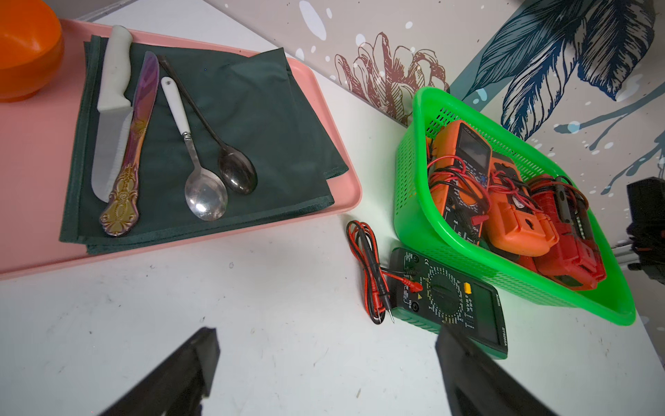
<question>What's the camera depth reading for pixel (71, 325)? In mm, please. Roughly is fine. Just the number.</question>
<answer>167</answer>
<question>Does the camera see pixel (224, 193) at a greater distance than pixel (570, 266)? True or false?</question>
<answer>False.</answer>
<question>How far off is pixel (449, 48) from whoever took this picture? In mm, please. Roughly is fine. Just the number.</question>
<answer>409</answer>
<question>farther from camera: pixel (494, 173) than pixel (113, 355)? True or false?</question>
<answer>True.</answer>
